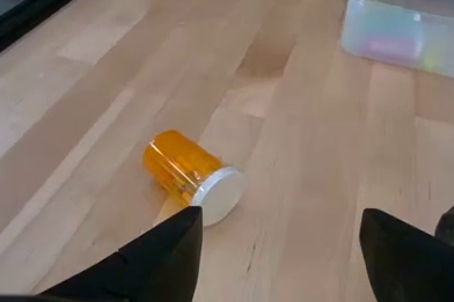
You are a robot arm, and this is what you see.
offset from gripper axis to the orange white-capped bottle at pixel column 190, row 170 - 52 millimetres left / 40 millimetres down
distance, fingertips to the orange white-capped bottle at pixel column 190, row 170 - 164 millimetres
